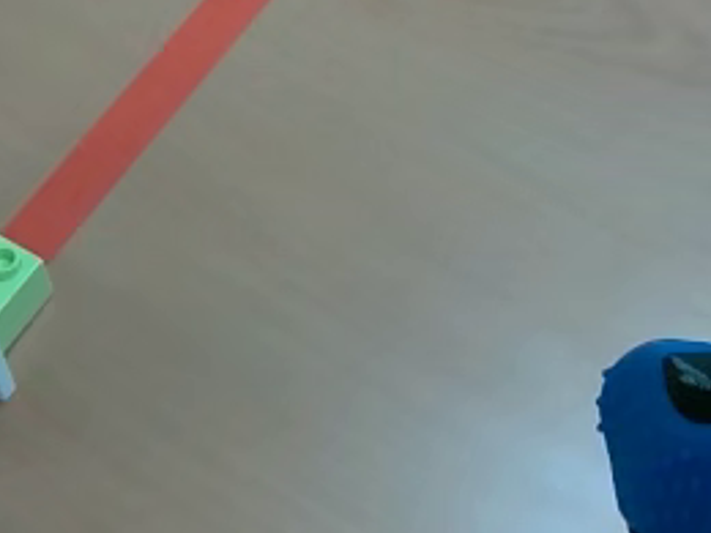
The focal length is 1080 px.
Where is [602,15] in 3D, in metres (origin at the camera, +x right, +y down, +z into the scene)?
(0.086, -0.088, 0.392)

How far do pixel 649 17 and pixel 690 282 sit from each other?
0.343 feet

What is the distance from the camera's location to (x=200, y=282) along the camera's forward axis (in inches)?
13.18

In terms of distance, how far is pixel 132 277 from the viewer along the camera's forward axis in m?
0.335

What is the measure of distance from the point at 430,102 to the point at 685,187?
0.088 m

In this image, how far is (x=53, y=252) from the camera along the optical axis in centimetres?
33.7

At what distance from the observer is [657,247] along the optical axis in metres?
0.349

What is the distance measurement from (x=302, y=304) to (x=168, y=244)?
1.88 inches

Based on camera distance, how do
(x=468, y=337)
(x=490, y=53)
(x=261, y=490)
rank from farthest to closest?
(x=490, y=53) > (x=468, y=337) > (x=261, y=490)

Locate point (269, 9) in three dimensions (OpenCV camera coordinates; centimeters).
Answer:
(-3.1, -9.1, 38.7)

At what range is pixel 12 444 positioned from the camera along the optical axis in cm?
30.7

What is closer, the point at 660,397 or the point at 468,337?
the point at 660,397

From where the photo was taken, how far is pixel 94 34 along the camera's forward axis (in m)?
0.378

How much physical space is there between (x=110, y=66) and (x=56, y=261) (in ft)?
0.253

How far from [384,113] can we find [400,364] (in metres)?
0.092

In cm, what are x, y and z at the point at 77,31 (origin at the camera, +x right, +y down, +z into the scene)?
(-9.8, -8.3, 37.9)

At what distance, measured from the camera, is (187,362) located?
0.322 metres

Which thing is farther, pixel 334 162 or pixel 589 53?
pixel 589 53

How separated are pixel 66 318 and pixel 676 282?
0.625 feet

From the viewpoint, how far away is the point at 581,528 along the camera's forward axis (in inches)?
12.00

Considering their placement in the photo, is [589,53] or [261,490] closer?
[261,490]

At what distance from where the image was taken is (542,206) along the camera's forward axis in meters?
0.354

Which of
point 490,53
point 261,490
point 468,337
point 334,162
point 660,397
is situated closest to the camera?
point 660,397
